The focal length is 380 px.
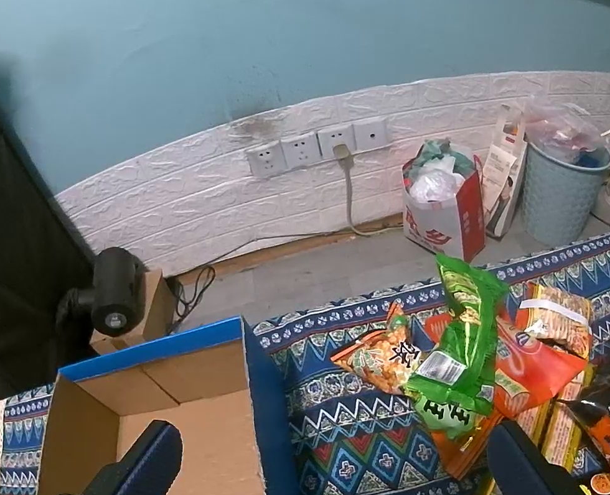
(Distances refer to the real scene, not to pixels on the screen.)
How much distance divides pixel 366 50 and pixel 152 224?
674mm

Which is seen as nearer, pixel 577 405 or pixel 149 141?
pixel 577 405

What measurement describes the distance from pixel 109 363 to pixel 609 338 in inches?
21.75

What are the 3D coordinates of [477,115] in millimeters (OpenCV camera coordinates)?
(432, -358, 875)

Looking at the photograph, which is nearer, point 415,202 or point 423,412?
point 423,412

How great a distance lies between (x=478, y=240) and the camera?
898 millimetres

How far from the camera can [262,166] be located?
0.910m

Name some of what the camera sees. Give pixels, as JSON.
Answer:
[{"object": "box", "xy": [186, 455]}]

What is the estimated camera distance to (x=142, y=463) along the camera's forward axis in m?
0.079

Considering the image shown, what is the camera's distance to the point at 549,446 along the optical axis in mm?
240

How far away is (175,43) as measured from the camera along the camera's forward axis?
0.682 meters

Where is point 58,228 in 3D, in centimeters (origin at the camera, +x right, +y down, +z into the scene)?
(-62.3, -7.5, 82.2)

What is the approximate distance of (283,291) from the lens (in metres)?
0.986

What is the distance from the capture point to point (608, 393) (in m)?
0.218

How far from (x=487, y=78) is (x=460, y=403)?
2.748 feet

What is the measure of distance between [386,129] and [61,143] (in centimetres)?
78.2

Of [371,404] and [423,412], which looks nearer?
[423,412]

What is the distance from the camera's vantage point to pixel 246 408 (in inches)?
14.47
